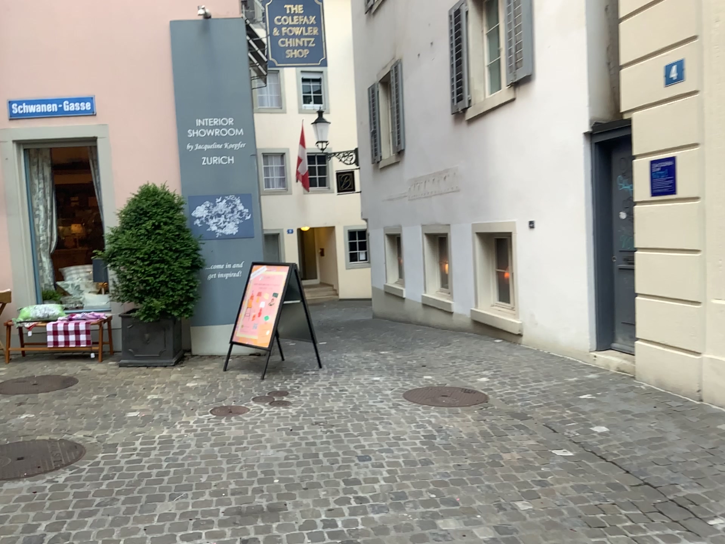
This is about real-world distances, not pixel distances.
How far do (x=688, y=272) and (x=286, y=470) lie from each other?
3290mm

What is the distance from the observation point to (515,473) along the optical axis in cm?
332

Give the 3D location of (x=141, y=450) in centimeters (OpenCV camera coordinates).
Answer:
(-130, 108, 367)

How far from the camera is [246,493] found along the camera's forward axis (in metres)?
3.06

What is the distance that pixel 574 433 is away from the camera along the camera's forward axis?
3930 mm

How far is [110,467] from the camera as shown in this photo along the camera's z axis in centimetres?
339

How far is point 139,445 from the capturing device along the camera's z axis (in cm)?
377

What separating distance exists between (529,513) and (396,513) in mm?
632

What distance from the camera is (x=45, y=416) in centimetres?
441

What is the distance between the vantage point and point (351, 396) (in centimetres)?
489

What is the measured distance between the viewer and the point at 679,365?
461 cm

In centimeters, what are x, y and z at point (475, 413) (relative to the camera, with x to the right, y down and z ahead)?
(87, 103, 442)

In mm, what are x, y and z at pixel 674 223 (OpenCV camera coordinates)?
(2498, -381, 4758)

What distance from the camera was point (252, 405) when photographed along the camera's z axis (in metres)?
4.64

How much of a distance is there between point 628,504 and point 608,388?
2119 mm
